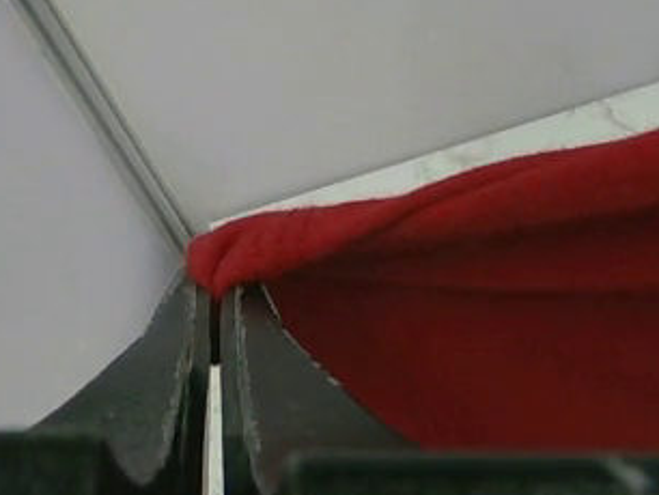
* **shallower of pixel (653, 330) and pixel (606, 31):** Pixel (653, 330)
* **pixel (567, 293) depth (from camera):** 0.165 meters
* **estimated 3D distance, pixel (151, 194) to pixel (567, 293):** 0.860 meters
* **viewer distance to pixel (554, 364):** 0.170 meters
